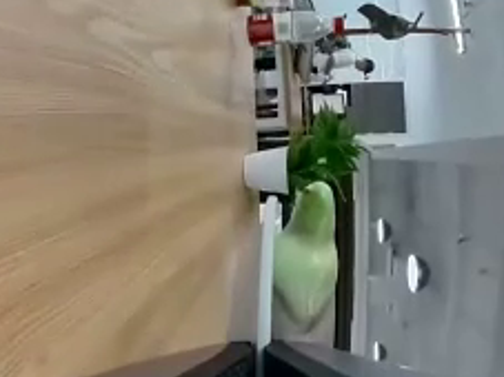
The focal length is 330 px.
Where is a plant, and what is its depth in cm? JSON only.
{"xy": [329, 151], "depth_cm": 66.5}
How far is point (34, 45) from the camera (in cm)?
17.6
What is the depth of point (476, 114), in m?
4.782
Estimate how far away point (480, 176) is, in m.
4.573
